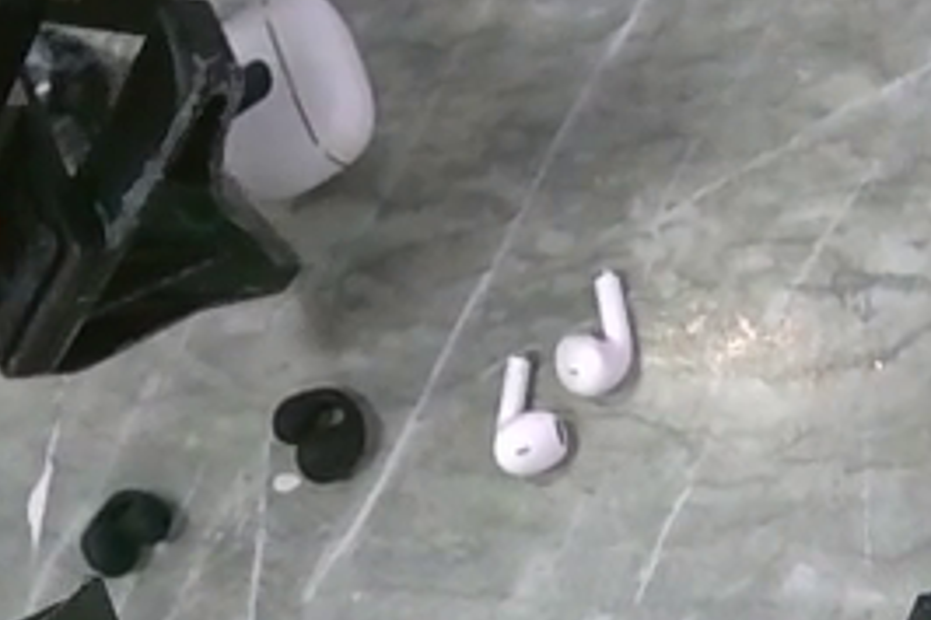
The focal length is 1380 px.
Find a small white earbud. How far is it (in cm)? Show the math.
Location: (589, 362)
Edge pixels: (574, 393), (625, 305)
Span in pixels = sqrt((625 - 574)**2 + (393 - 305)**2) = 102 px
Physical span ~ 2.5 cm
Depth = focal length * physical span / span in pixels = 1380 * 2.5 / 102 = 33.8 cm
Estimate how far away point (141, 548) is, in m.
0.391
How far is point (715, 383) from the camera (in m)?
0.332
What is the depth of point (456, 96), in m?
0.368
